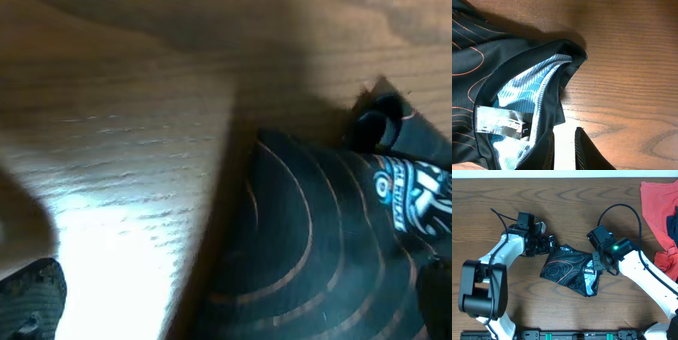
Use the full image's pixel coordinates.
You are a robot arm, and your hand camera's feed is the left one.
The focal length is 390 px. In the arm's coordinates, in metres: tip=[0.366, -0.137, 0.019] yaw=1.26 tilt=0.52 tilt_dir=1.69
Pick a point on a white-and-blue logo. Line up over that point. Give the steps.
White-and-blue logo: pixel (408, 193)
Spot straight below the gripper: (196, 229)
Gap right in the picture: about 0.075 m
Gap up in the picture: about 0.004 m
Picture right, in the arm's axes = (cos(yaw), sin(yaw)) = (cos(1.26), sin(1.26)) = (0.306, 0.952)
Picture up, in the arm's axes = (-sin(yaw), cos(yaw)) = (-0.952, 0.306)
Move = gap right * picture right + gap up * picture up = 0.075 * (0.306, 0.952) + 0.004 * (-0.952, 0.306) = (0.019, 0.073) m
Goal = tip + move = (0.366, -0.137) + (0.019, 0.073) = (0.385, -0.064) m
Length of the move = sqrt(0.019^2 + 0.073^2) = 0.075 m
Lined up before the move (within 0.02 m)? 0.075 >= 0.02, so no
